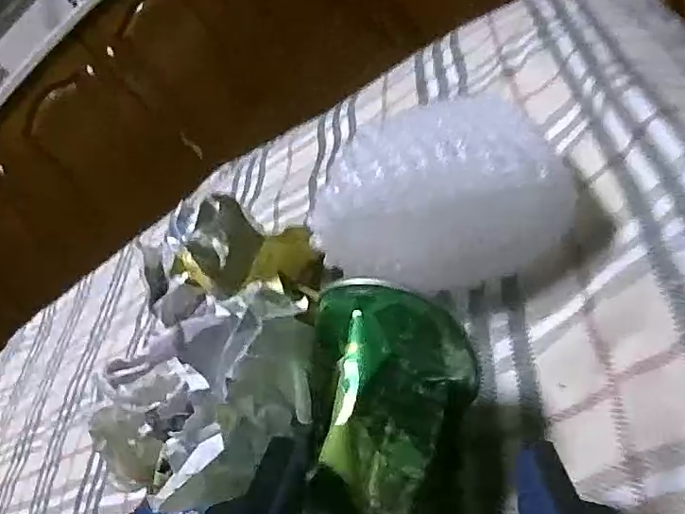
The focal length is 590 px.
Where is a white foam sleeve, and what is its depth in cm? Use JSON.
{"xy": [452, 203], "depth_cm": 17.5}
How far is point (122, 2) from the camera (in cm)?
120.6
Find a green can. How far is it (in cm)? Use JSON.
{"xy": [385, 402], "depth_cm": 13.3}
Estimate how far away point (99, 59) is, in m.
1.25
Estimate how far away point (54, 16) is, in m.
1.50
